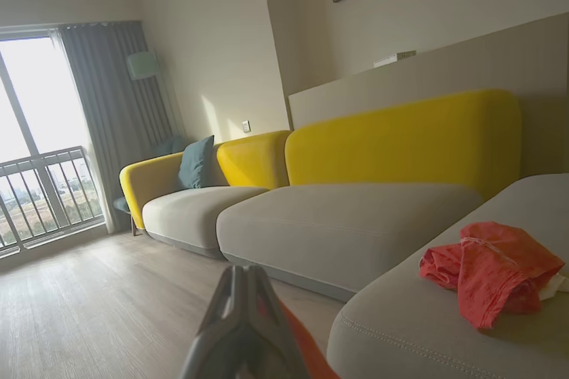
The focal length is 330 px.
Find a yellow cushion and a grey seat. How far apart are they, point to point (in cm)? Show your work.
Yellow cushion: at (445, 140), depth ≈ 124.7 cm
Grey seat: at (547, 375), depth ≈ 40.1 cm
Offset across the image ≈ 64.7 cm
Depth offset = 124.7 - 40.1 = 84.6 cm
Total distance = √(offset across the image² + depth offset²) = √(64.7² + 84.6²) = 106.5 cm
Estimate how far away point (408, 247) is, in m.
0.97
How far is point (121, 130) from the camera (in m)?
3.19
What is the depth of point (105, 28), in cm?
301.8
